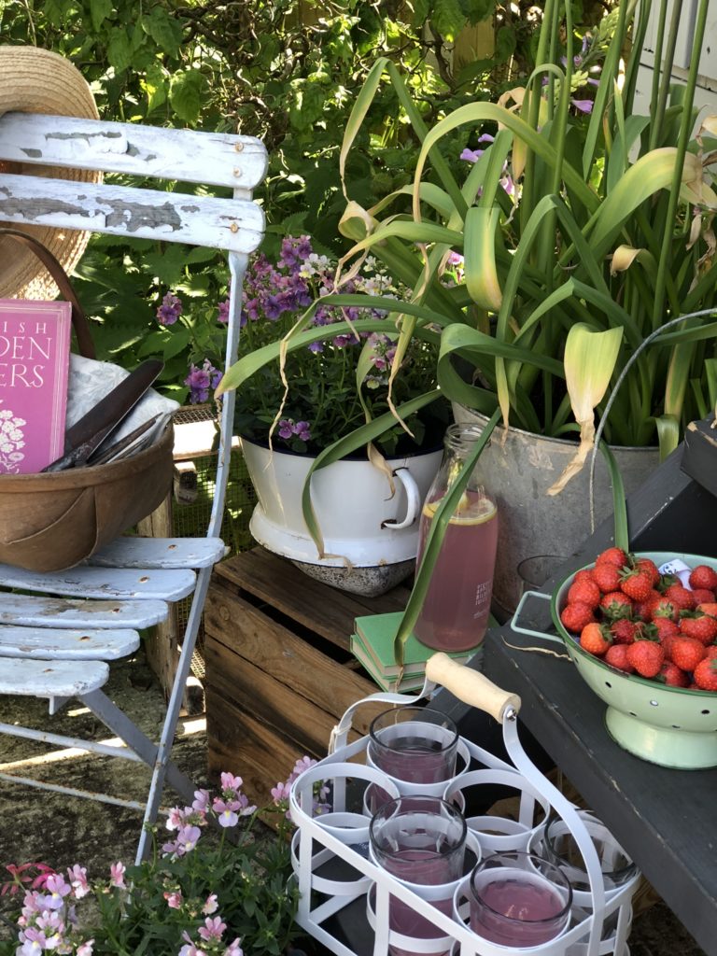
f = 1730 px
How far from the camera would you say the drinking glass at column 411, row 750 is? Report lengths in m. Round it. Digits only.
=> 1.7
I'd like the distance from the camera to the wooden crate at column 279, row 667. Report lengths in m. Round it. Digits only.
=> 2.2
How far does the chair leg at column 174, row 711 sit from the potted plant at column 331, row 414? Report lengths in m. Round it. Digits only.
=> 0.4
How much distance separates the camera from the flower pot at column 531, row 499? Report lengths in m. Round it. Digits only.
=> 2.0
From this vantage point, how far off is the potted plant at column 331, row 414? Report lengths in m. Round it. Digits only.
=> 2.2
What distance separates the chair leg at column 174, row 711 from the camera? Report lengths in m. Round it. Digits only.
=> 2.2
